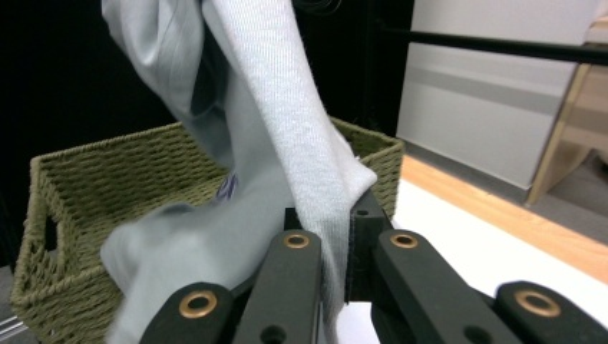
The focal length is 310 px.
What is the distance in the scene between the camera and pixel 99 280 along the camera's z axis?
0.224 metres

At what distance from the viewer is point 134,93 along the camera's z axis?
992 mm

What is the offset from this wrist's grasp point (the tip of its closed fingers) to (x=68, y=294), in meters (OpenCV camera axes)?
(-0.174, 0.080, 0.105)

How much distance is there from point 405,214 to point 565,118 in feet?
3.861

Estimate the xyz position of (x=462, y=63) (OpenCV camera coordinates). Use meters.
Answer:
(0.719, -0.489, 1.401)

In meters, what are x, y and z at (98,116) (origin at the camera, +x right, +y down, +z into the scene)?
(-0.636, -0.170, 0.960)

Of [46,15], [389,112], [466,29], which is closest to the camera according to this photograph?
[46,15]

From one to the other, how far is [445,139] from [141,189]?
1.492m

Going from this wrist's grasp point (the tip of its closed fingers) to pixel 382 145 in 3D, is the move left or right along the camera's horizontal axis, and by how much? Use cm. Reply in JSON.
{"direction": "right", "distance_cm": 9.0}

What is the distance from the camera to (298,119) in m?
0.085

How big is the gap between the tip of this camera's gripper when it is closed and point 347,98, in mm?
1589

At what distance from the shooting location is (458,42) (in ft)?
3.602

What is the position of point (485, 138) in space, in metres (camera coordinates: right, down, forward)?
(0.839, -0.154, 1.429)

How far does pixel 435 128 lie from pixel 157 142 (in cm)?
147.5

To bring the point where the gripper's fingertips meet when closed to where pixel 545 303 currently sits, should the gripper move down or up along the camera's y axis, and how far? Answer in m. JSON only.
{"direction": "down", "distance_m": 0.017}

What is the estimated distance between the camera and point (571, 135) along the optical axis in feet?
3.967

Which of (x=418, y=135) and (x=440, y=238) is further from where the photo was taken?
(x=418, y=135)

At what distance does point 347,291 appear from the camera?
87 millimetres

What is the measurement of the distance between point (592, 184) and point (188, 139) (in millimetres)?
1884

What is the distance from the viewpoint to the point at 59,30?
32.84 inches

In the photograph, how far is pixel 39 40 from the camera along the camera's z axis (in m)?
0.820

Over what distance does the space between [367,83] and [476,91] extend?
48.9 centimetres

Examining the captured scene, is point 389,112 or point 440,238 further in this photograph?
point 389,112

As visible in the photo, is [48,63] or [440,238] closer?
[440,238]

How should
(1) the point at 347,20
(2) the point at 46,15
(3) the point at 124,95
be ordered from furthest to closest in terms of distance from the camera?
(1) the point at 347,20 → (3) the point at 124,95 → (2) the point at 46,15

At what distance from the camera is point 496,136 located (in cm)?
138.6

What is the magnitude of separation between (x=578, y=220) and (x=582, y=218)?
2.3 centimetres
